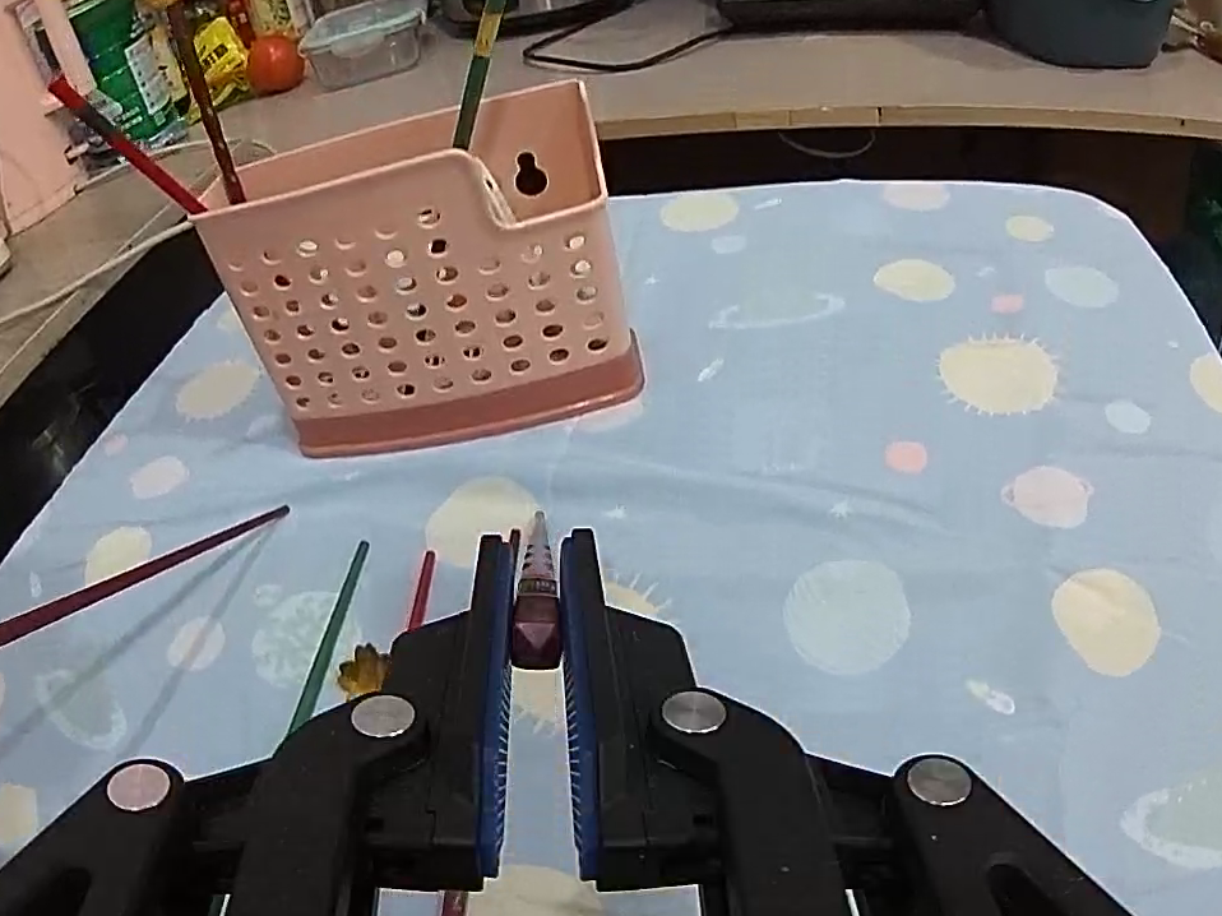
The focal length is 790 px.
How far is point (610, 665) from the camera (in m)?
0.086
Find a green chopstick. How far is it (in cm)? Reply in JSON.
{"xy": [467, 110], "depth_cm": 31.0}
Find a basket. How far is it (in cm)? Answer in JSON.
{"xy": [403, 318], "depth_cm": 35.8}
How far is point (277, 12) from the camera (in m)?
1.009
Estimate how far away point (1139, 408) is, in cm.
29.8
